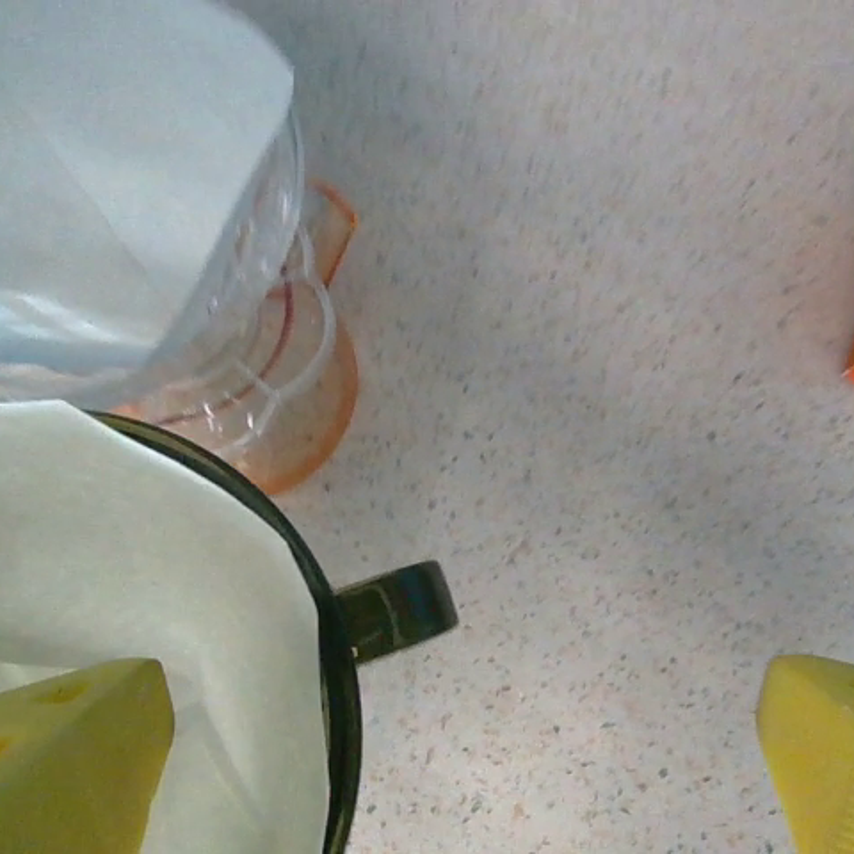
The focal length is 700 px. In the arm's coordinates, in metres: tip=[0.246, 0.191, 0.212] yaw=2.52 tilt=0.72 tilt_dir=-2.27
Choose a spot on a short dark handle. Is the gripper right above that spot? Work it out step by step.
Short dark handle: at (399, 607)
Spot straight below the gripper: (429, 645)
Gap right in the image ≈ -0.010 m
Gap up in the image ≈ 0.012 m
Image right, in the arm's axes = (cos(yaw), sin(yaw)) = (cos(2.52), sin(2.52)) = (-0.813, 0.582)
Image up, in the arm's axes = (-sin(yaw), cos(yaw)) = (-0.582, -0.813)
Move = gap right × image right + gap up × image up = -0.010 × (-0.813, 0.582) + 0.012 × (-0.582, -0.813) = (0.001, -0.016) m
Goal = tip + move = (0.246, 0.191) + (0.001, -0.016) = (0.247, 0.175) m
Length of the move = √(0.001² + (-0.016)²) = 0.016 m
Lined up (within 0.02 m)? 0.016 < 0.02, so yes
